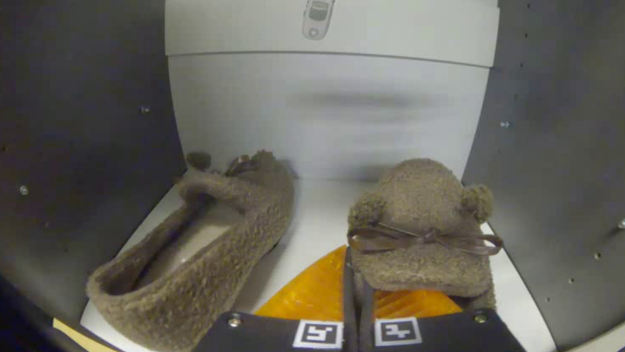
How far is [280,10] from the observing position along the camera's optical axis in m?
0.204

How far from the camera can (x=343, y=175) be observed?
310 millimetres

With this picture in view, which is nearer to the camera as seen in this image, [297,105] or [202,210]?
[202,210]

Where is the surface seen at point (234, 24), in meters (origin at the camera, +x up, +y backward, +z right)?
(0.155, -0.215, -0.080)

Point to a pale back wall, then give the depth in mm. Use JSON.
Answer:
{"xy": [328, 111], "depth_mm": 263}

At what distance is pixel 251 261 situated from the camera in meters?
0.171

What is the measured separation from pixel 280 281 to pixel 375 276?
0.359 ft

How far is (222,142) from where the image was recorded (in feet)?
0.978

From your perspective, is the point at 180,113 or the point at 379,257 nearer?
the point at 379,257

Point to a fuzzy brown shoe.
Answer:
(202, 246)

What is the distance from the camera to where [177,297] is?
10.9cm

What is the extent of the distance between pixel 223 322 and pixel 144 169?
0.734 ft

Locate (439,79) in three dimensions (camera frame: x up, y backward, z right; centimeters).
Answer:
(10.5, -23.0, 12.0)

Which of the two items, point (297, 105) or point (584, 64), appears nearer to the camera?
point (584, 64)

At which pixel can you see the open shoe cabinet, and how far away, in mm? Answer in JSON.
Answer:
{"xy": [320, 217], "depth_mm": 261}

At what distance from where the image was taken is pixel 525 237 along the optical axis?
172mm

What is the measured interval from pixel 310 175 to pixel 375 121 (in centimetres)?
10.1

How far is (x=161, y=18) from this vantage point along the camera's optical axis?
204mm

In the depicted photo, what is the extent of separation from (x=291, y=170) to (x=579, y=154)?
0.903 ft

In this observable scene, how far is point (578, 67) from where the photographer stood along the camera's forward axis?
10.0 cm
